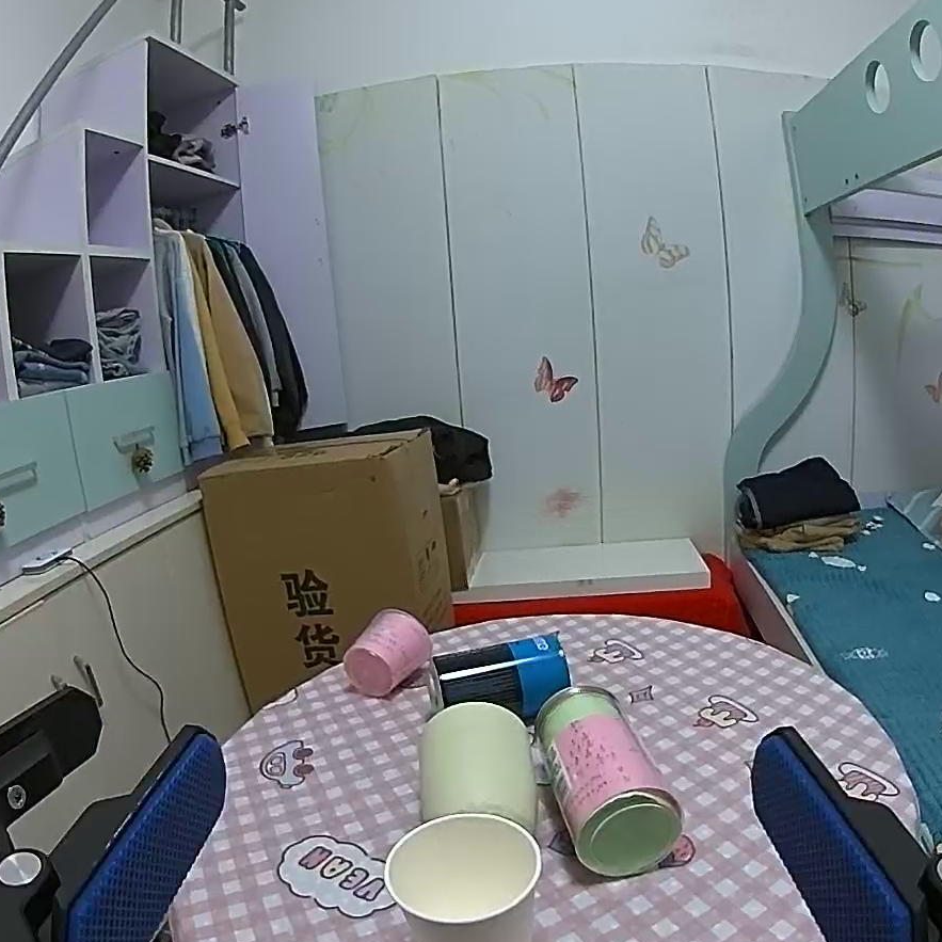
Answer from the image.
**Question:** As the camera sees it, how much left or right, up or down, and forward or back does the cardboard box located at (458, 497) need to travel to get to the small pink cup located at (392, 647)?
**Answer:** 0.021 metres to the left; 0.224 metres down; 1.076 metres back.

**Question:** Does the small pink cup located at (392, 647) come in narrower than 0.15 metres? Write 1 for yes and 0 for no.
**Answer:** 1

